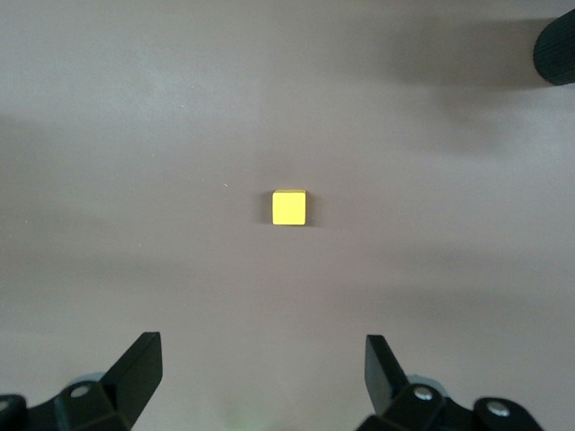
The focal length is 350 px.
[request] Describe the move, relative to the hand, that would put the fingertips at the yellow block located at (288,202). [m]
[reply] right 0.013, up 0.039, forward 0.373
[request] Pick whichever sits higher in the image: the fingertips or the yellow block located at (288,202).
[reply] the yellow block located at (288,202)
